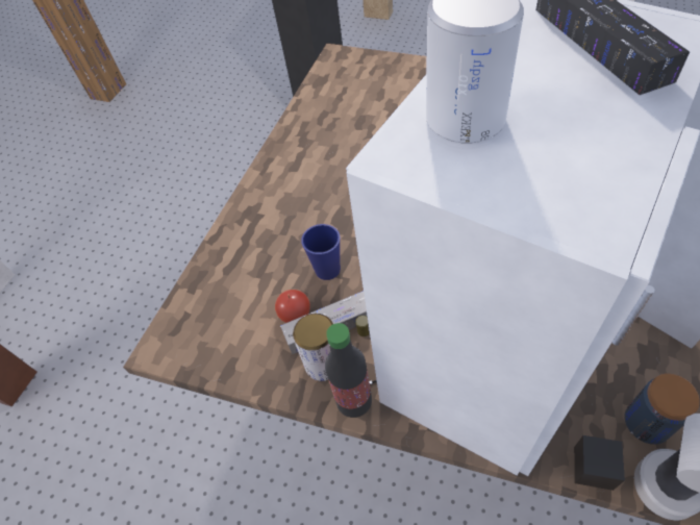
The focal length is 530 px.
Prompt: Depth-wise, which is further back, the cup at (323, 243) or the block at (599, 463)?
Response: Probably the cup.

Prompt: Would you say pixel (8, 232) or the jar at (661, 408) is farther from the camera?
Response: It's pixel (8, 232).

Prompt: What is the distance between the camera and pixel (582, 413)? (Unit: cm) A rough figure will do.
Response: I'd say 83 cm.

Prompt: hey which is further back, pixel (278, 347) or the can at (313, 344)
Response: Probably pixel (278, 347).

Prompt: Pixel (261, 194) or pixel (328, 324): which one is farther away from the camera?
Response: Farther: pixel (261, 194)

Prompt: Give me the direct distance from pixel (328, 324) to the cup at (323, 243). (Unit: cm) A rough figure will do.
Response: Looks like 23 cm.

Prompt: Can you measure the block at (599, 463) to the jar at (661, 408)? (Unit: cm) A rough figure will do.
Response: 12 cm or so.

